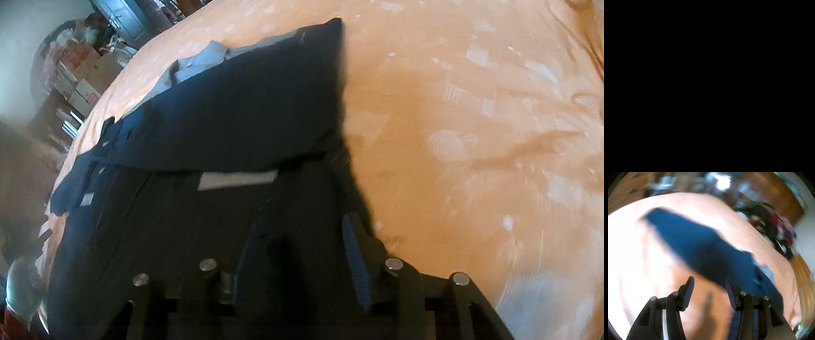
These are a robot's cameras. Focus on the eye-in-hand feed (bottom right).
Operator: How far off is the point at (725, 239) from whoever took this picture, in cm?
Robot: Looks like 30.6 cm.
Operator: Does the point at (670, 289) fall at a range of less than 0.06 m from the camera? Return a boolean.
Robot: False
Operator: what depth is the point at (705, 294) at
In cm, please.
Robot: Around 14.7 cm.
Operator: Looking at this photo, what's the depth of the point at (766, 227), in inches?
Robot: About 46.7 in from the camera.
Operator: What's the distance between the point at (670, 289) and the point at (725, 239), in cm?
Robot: 26.0 cm
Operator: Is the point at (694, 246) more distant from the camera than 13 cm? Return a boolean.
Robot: True
